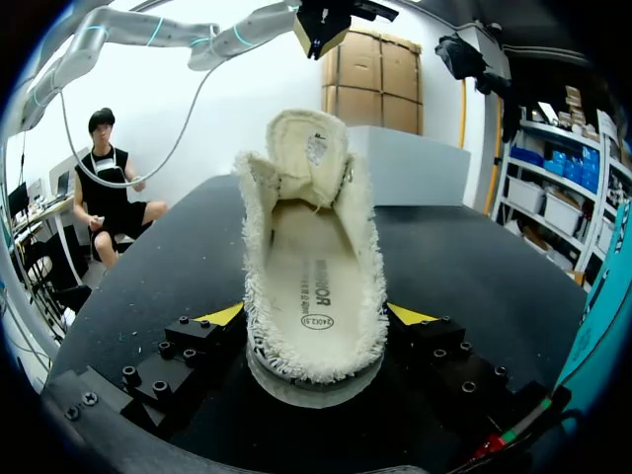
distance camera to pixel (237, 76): 109 cm
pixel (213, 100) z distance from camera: 114 cm
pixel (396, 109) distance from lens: 129 cm
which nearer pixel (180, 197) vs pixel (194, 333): Pixel (194, 333)
